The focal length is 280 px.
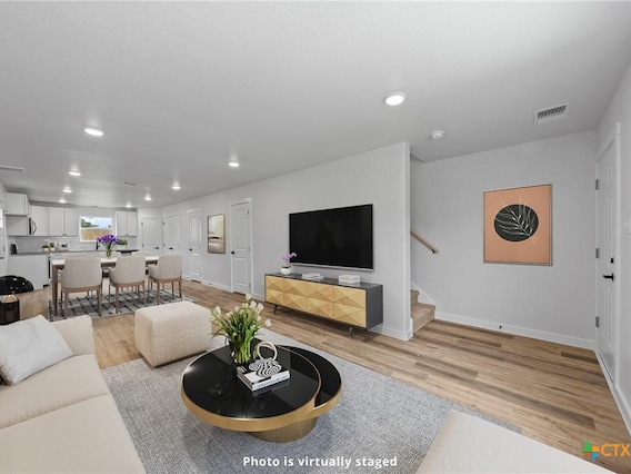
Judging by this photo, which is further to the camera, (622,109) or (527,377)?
(527,377)

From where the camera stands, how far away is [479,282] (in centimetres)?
384

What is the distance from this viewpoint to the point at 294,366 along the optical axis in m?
1.97

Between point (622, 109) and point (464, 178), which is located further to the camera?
point (464, 178)

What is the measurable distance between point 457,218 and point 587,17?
9.22 feet

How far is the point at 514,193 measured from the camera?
11.6ft

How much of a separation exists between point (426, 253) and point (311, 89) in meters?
3.16

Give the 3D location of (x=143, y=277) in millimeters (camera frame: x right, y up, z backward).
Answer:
(-3043, -719, -5019)

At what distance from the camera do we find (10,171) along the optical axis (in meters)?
4.62

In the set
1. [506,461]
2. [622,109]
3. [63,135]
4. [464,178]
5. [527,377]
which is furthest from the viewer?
[464,178]

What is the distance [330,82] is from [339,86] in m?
0.08

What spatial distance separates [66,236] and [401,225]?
403 inches

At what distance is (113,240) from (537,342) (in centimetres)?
702

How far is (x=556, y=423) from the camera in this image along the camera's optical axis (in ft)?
6.22

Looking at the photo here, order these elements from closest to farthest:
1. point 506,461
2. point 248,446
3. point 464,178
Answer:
point 506,461, point 248,446, point 464,178

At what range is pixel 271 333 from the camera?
11.9ft

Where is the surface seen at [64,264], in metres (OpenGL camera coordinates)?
(-3.80, -0.41, -4.31)

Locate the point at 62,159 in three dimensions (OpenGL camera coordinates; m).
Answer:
(-3.52, 1.08, -3.95)

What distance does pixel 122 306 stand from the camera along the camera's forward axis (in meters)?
5.10

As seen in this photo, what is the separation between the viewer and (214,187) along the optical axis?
20.2ft

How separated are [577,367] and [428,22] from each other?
3283mm

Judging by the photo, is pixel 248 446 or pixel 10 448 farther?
pixel 248 446

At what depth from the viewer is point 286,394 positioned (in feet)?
5.34
